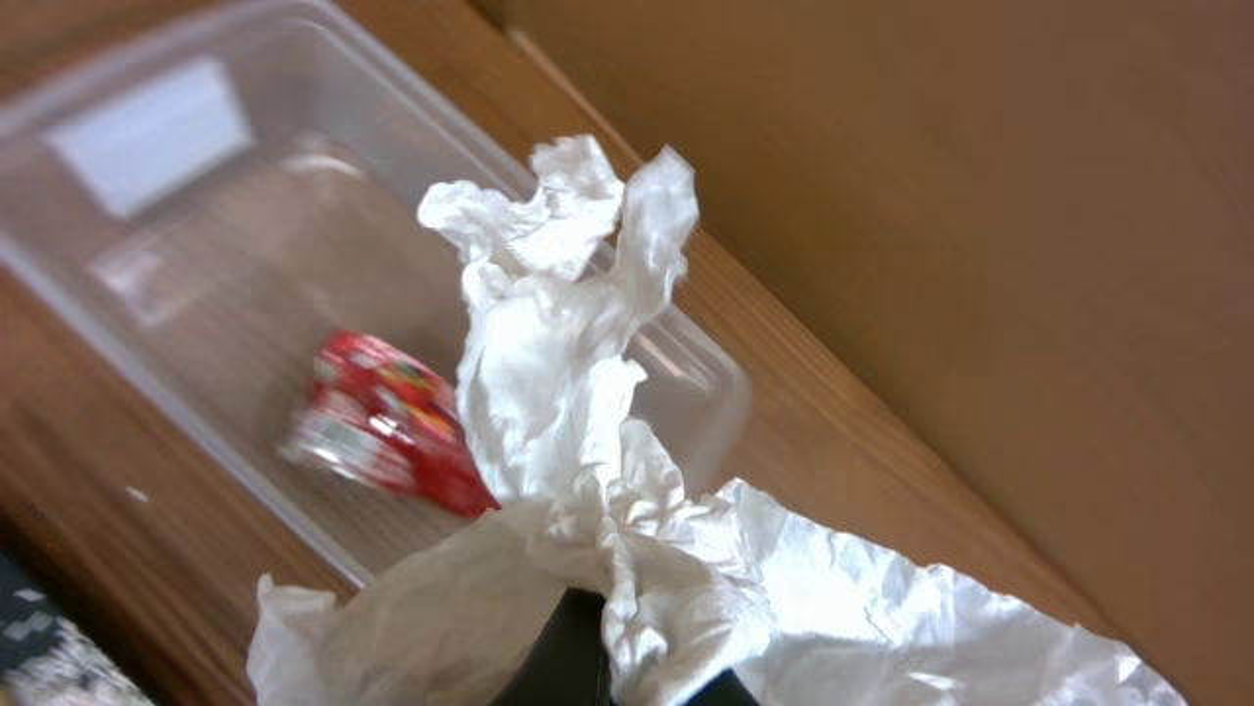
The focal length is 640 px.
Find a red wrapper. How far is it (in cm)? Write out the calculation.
Position in the image: (377, 430)
Opposite edges: (387, 489), (426, 367)
Span in pixels = sqrt((426 - 387)^2 + (489 - 367)^2) = 128 px
Real span: about 6.7 cm
Depth = focal length * real span / span in pixels = 640 * 6.7 / 128 = 33.5 cm
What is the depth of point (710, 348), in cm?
32.0
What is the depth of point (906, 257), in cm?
36.3
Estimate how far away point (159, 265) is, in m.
0.350
